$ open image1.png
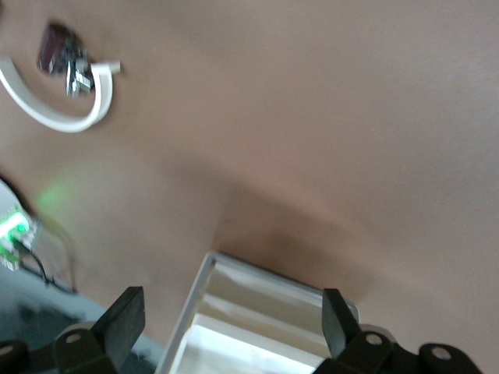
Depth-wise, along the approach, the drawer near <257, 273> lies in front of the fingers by 352 millimetres.
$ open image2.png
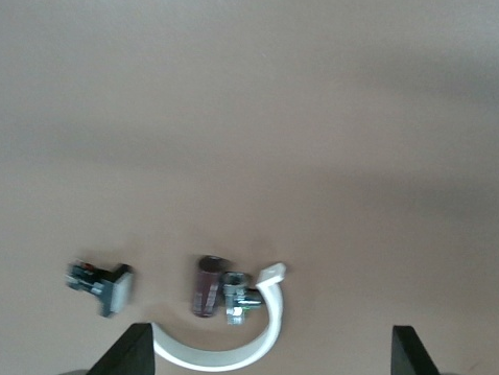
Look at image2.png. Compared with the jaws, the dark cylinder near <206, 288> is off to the left.
